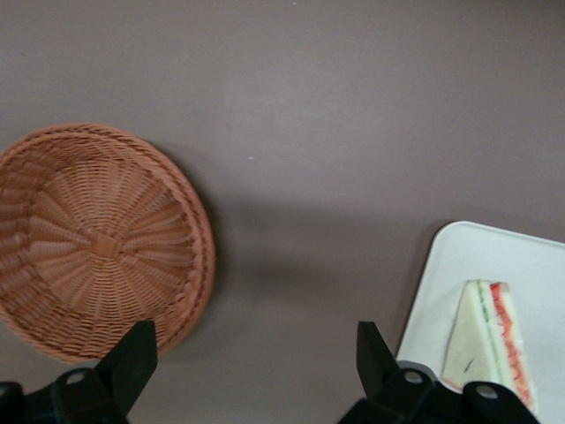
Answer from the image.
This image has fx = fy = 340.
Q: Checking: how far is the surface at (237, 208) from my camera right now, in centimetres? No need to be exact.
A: Around 43 centimetres
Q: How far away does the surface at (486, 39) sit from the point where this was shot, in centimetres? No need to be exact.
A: Around 39 centimetres
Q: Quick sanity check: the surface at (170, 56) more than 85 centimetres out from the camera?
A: No
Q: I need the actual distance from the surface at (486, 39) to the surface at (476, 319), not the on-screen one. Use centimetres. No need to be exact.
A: Around 32 centimetres
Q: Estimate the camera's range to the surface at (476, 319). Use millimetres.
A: Around 402 millimetres
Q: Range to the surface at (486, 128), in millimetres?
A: Around 402 millimetres
